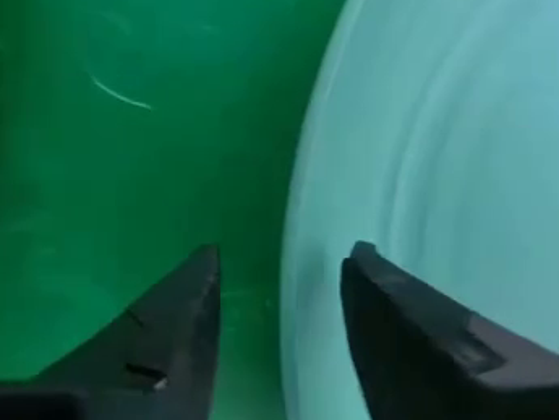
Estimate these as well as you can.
Can you tell how far the point at [204, 206] is from the camera (centimetres)? Reply in plain English.

The point at [204, 206] has a depth from the camera of 12.2cm.

what is distance of the point at [449, 250] to the camera
[centimetres] Reply in plain English.

In this image, the depth of the point at [449, 250] is roughly 12.7cm.

Can you estimate how far the point at [136, 210] is from the point at [204, 206] (centimetres)? Reply in plain English.

The actual distance between the point at [204, 206] and the point at [136, 210] is close to 1.6cm.

How far away does the point at [136, 210] sit from the point where this was shot (centimetres)? Reply in plain English.

From the lens, the point at [136, 210] is about 11.9cm away.

Find the distance between the point at [187, 208] and the camera. [centimetres] Reply in plain English.

The point at [187, 208] lies at roughly 12.1cm from the camera.

